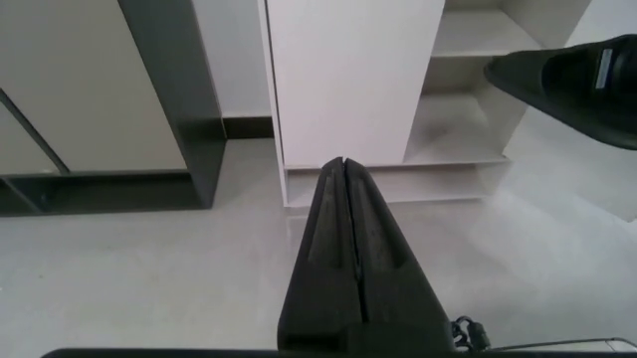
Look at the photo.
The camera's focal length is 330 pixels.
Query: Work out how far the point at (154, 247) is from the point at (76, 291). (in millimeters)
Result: Approx. 123 mm
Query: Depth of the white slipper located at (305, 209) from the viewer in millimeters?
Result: Not in the image
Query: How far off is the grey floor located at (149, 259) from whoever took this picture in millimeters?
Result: Approx. 522 mm
